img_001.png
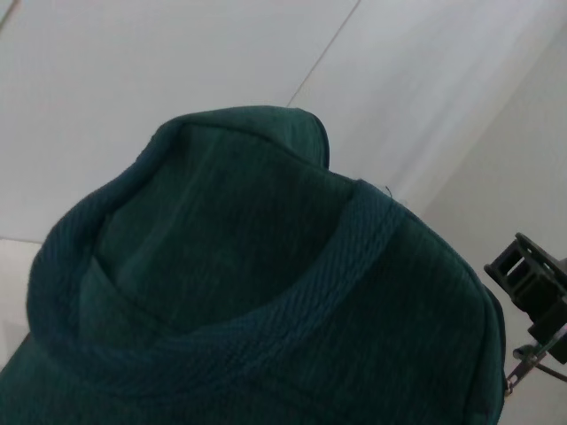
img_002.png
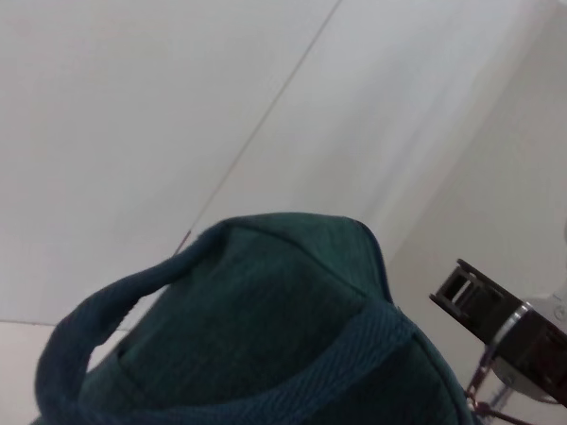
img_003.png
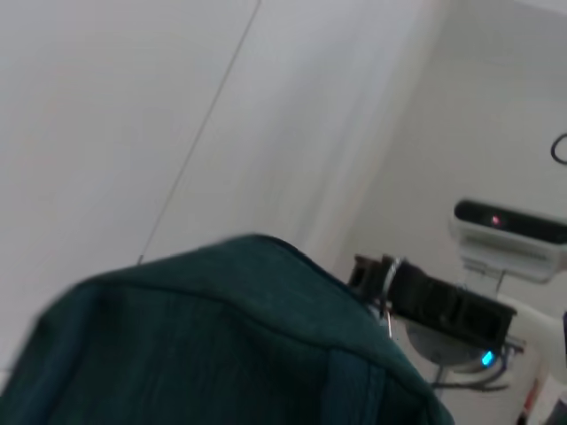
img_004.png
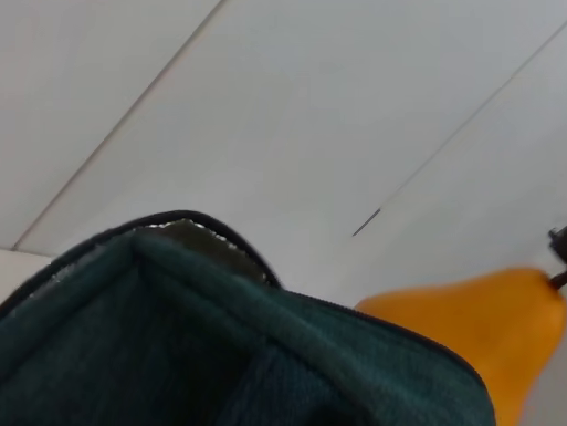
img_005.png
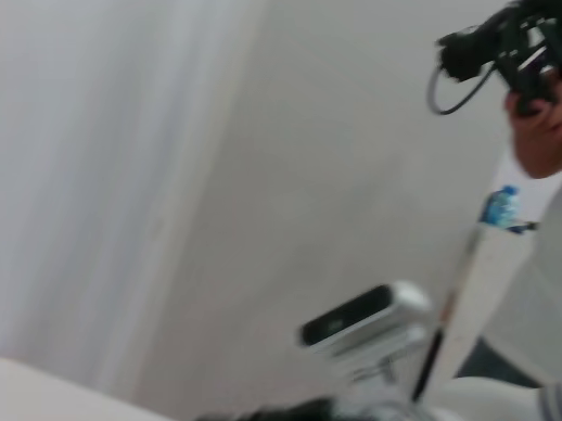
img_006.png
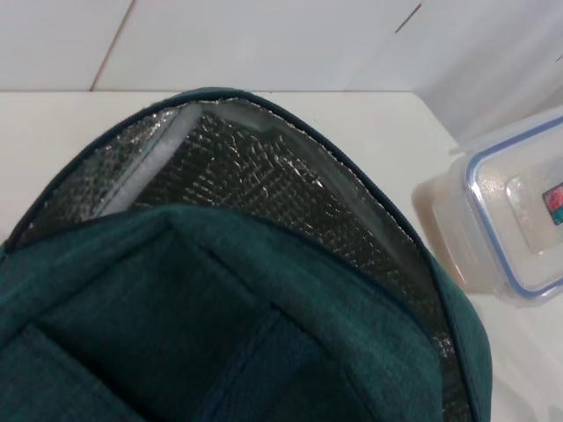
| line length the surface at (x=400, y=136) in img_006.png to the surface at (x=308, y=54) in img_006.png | 0.233 meters |
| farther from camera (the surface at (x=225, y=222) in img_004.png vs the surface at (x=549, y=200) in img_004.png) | The surface at (x=549, y=200) in img_004.png |
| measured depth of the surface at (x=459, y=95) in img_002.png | 1.283 meters |
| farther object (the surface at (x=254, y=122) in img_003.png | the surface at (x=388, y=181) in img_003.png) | The surface at (x=388, y=181) in img_003.png |
